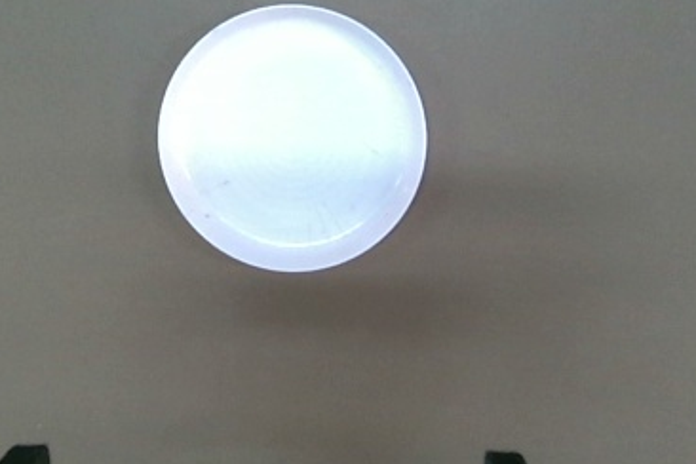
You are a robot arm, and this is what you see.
Could you tell me the width of the pink plate at x=293, y=139?
Options: 155.4 centimeters | 76.6 centimeters | 37.8 centimeters | 18.6 centimeters
Answer: 18.6 centimeters
please estimate depth for the pink plate at x=293, y=139
Options: 51.9 centimeters | 23.1 centimeters | 77.6 centimeters | 34.6 centimeters
Answer: 51.9 centimeters
